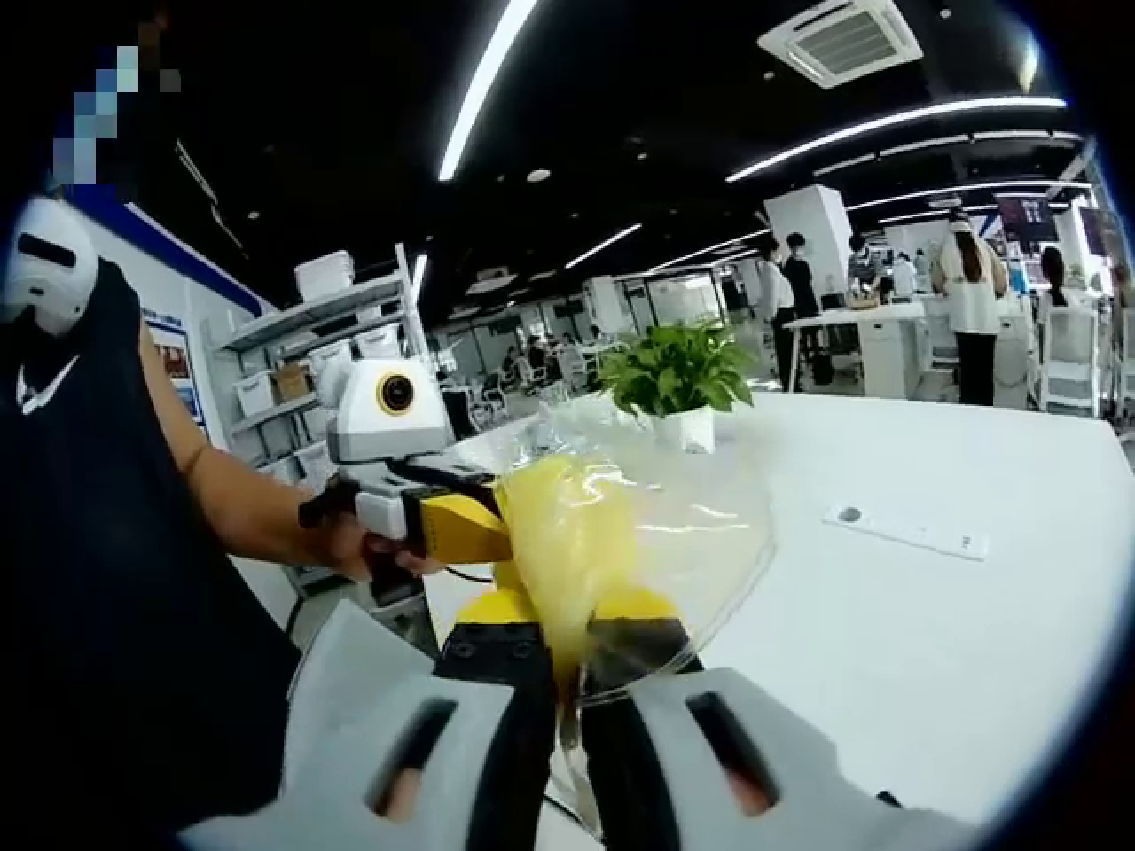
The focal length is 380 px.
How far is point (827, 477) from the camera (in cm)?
58.4
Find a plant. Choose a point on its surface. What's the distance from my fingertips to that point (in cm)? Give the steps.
Where the fingertips would meet: pixel (601, 572), depth ≈ 12.8 cm
Plant: pixel (680, 367), depth ≈ 78.3 cm
Ahead = object depth − fingertip depth = 78.3 − 12.8 = 65.5 cm
Right of the fingertips ≈ 22.7 cm
Down from the fingertips ≈ -16.8 cm
Total distance = √(ahead² + right² + down²) = √(65.5² + 22.7² + (-16.8)²) = 71.3 cm
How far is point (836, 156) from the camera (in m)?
2.811
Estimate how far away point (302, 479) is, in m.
1.968
